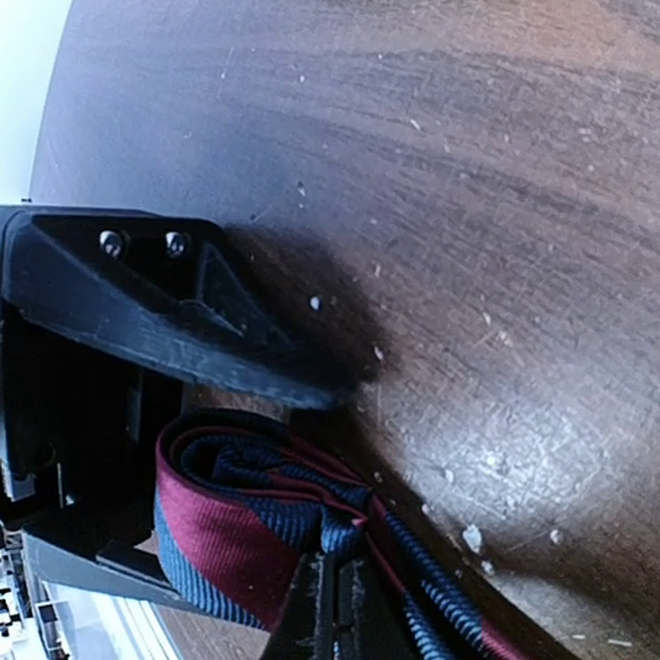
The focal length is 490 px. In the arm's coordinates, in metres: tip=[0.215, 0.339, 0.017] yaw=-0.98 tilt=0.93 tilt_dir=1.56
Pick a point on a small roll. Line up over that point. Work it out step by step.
Small roll: pixel (222, 521)
Where the gripper would land: (371, 558)
Gap right in the image ~ -0.011 m
Gap up in the image ~ 0.014 m
Image right, in the arm's axes = (cos(yaw), sin(yaw)) = (cos(-0.98), sin(-0.98)) = (0.557, -0.830)
Image up, in the arm's axes = (-sin(yaw), cos(yaw)) = (0.830, 0.557)
Move = gap right * image right + gap up * image up = -0.011 * (0.557, -0.830) + 0.014 * (0.830, 0.557) = (0.005, 0.017) m
Goal = tip + move = (0.215, 0.339) + (0.005, 0.017) = (0.220, 0.356) m
Length of the move = sqrt(0.005**2 + 0.017**2) = 0.018 m
Lined up to begin with (within 0.02 m)? 0.018 < 0.02, so yes
